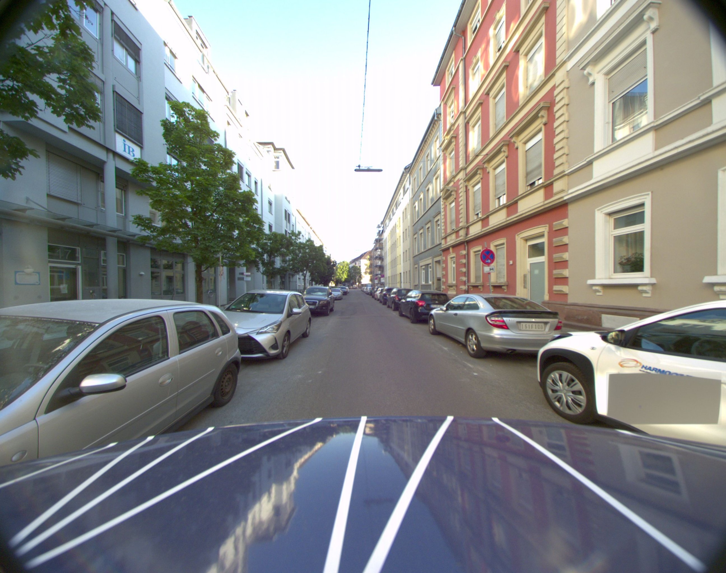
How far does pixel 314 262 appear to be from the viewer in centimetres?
3136

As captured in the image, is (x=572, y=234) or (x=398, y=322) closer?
(x=572, y=234)

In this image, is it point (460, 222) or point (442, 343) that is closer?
point (442, 343)

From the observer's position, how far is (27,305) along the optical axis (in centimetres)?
770

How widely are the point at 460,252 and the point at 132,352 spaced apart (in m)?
16.3

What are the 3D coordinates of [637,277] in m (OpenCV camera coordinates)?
(6.91, -0.31, 6.45)

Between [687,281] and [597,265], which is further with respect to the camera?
[597,265]

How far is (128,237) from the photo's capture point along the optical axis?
998cm

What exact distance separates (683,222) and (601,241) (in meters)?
1.77

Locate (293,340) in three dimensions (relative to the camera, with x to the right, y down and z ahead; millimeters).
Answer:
(-1785, 1288, 6418)

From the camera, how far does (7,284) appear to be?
725cm

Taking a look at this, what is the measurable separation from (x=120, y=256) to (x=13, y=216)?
4.46m

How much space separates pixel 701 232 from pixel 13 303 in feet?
55.7

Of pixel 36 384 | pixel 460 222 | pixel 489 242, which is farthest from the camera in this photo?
pixel 460 222

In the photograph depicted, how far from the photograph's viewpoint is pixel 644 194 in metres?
5.96

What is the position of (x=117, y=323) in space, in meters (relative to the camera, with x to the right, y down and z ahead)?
(-2.36, 0.33, 2.43)

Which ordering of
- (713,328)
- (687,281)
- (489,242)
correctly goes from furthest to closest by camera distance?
1. (489,242)
2. (687,281)
3. (713,328)

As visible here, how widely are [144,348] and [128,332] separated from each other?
0.64 ft

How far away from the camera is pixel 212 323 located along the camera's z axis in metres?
3.44

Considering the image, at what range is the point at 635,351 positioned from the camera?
2283 millimetres

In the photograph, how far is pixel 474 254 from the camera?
581 inches

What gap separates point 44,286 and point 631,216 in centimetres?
1710

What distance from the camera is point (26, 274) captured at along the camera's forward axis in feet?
25.0
